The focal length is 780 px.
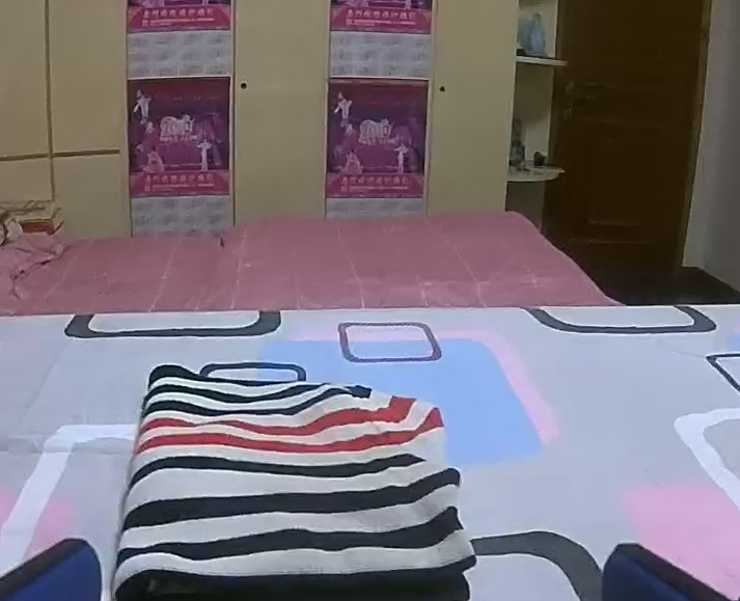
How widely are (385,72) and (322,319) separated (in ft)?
6.897

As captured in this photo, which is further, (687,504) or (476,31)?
(476,31)

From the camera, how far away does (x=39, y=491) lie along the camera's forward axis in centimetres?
51.3

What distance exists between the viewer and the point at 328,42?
2737mm

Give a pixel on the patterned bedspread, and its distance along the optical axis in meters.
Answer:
[684,387], 0.740 meters

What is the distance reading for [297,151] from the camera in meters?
2.848

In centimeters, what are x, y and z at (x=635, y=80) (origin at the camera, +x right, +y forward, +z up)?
(121.3, 330.3, 102.5)

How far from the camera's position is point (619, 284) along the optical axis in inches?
134.32

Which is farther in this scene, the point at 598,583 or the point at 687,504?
the point at 687,504

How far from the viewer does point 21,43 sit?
256.2cm

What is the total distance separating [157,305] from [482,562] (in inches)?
53.53

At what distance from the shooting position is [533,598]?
1.419ft

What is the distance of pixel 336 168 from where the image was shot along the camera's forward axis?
9.478ft

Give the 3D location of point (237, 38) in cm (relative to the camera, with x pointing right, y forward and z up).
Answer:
(-48.0, 269.0, 96.3)

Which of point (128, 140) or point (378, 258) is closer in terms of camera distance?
point (378, 258)

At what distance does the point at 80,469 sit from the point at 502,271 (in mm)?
1508

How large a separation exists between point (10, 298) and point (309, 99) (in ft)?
4.667

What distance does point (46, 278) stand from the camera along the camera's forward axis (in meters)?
1.940
